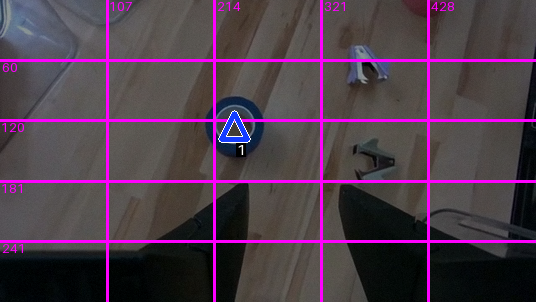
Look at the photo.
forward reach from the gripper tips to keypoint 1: 20.3 cm
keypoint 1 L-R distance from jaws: 5.0 cm to the left
